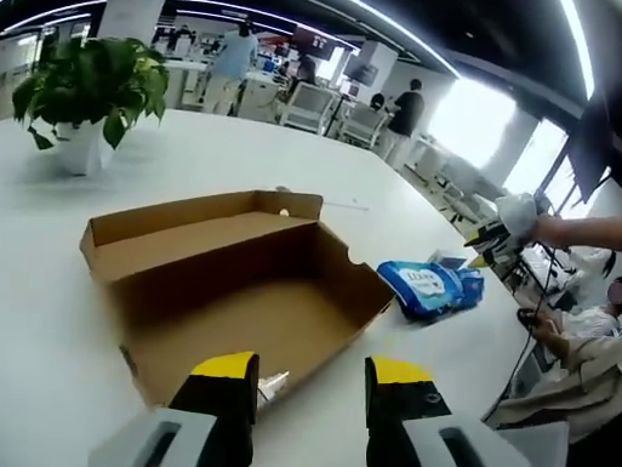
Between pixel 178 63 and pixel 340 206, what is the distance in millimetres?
3127

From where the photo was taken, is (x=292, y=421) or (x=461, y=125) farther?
(x=461, y=125)

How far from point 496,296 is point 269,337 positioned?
2.226 feet

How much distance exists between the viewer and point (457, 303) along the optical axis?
18.07 inches

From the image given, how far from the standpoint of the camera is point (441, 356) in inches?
14.13

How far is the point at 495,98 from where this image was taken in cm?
319.3

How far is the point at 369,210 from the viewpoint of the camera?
688mm

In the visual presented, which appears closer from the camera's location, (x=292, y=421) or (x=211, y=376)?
(x=211, y=376)

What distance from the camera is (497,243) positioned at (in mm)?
408

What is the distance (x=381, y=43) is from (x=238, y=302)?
6.09m

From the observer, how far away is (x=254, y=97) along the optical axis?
8.577 feet

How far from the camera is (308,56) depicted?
8.390ft

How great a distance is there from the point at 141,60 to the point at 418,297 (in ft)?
2.24

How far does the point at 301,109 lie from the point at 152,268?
260.0 centimetres

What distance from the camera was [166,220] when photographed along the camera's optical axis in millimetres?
340

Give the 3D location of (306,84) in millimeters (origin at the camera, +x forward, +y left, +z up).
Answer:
(2236, 50, 1484)

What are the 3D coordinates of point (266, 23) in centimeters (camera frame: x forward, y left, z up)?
(450.4, 107.4, 501.1)

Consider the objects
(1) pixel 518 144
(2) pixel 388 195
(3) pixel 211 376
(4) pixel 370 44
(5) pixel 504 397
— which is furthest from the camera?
(4) pixel 370 44

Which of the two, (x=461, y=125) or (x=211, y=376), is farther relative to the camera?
(x=461, y=125)

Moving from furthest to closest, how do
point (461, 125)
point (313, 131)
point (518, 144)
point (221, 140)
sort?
point (461, 125)
point (518, 144)
point (313, 131)
point (221, 140)

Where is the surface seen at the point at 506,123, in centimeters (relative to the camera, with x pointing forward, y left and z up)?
(312.5, -333.7, 191.1)

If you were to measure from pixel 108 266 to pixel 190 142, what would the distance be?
545 mm

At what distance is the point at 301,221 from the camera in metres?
0.36
